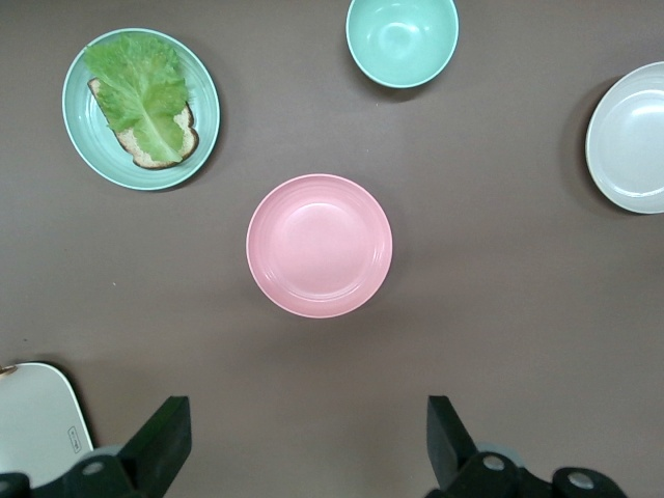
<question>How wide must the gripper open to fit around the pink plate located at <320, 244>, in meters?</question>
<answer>roughly 0.198 meters</answer>
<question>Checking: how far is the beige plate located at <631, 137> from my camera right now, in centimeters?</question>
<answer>roughly 54.3 centimeters</answer>
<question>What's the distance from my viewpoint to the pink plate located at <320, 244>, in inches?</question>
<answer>roughly 22.2 inches</answer>
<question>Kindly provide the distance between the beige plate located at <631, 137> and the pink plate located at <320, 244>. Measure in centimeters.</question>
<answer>roughly 45.0 centimeters</answer>
